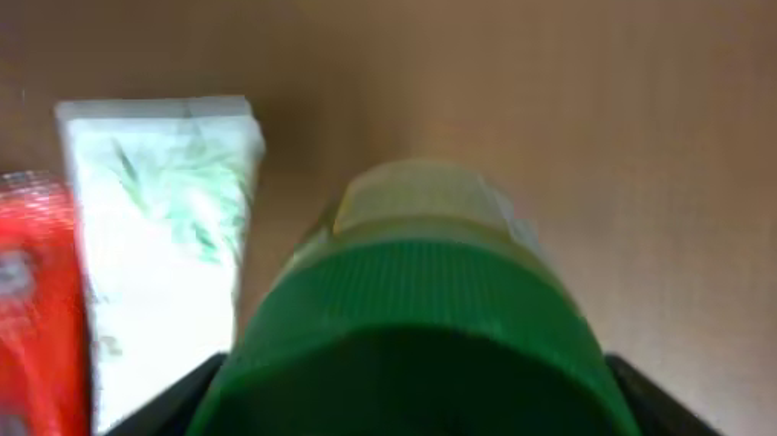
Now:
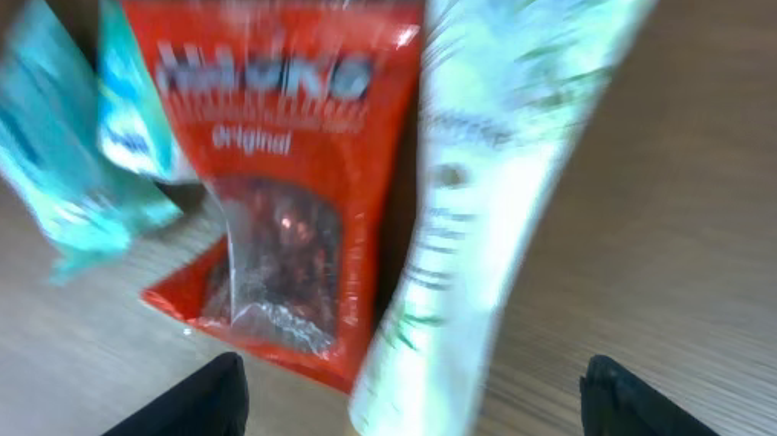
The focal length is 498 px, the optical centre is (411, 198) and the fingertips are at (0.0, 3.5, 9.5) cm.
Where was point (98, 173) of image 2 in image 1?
out of view
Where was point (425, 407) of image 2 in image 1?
out of view
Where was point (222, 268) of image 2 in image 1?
out of view
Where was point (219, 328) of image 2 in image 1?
out of view
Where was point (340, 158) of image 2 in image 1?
[13, 357]
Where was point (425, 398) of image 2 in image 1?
out of view
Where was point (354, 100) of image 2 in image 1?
[18, 294]
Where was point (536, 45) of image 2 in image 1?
[177, 202]
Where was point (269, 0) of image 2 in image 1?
out of view
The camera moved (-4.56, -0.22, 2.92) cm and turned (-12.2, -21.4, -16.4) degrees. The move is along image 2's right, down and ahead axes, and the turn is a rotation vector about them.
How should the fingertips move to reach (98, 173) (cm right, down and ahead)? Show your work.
In image 1: out of view, so can't triangulate
Depth by eye ≈ 23.8 cm
Right of the camera = (x - centre x) · depth / focal length = (98 - 411) · 23.8 / 498 = -15.0 cm
Down from the camera = (y - centre y) · depth / focal length = (173 - 198) · 23.8 / 498 = -1.2 cm
From the fingertips = (right, down, depth) - fingertips = (-15.0, -1.2, 23.8) - (0.0, 3.5, 9.5) = (-15.0, -4.7, 14.3) cm
Is that point where the fingertips would close? no
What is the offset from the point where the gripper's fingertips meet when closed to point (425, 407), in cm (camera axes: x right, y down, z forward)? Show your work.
In image 1: out of view, so can't triangulate
Depth by eye ≈ 17.2 cm
Right of the camera = (x - centre x) · depth / focal length = (425 - 411) · 17.2 / 498 = 0.5 cm
Down from the camera = (y - centre y) · depth / focal length = (407 - 198) · 17.2 / 498 = 7.2 cm
From the fingertips = (right, down, depth) - fingertips = (0.5, 7.2, 17.2) - (0.0, 3.5, 9.5) = (0.5, 3.7, 7.7) cm
Is that point where the fingertips would close? no
